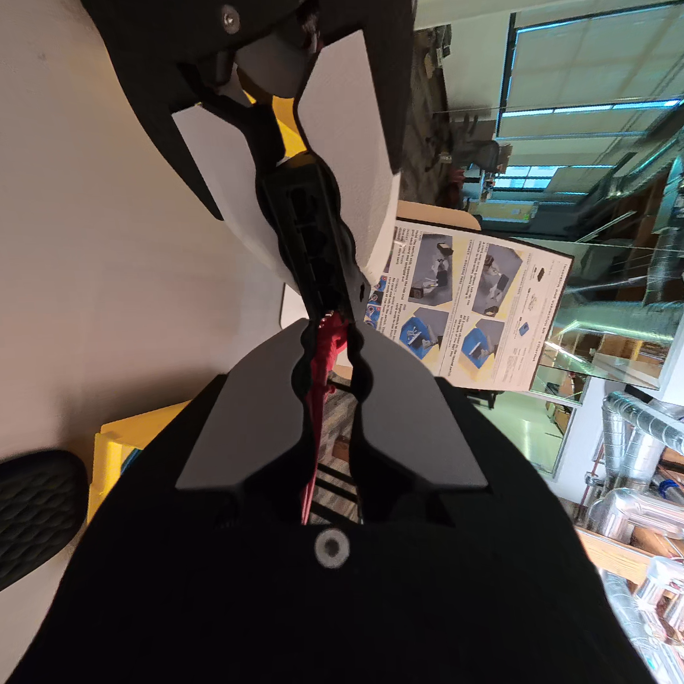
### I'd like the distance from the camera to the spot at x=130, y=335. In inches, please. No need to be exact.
From the viewpoint of this photo, the spot at x=130, y=335 is 14 in away.

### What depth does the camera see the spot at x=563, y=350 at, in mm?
The spot at x=563, y=350 is at a depth of 4840 mm.

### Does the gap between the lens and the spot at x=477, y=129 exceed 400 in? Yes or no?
No.

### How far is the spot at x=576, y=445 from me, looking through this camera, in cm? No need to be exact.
From the viewpoint of this photo, the spot at x=576, y=445 is 355 cm away.

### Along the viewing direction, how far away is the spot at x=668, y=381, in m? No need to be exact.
The estimated depth of the spot at x=668, y=381 from the camera is 2.19 m.

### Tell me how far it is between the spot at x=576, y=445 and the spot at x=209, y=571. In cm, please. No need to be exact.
The distance separating the spot at x=576, y=445 and the spot at x=209, y=571 is roughly 460 cm.

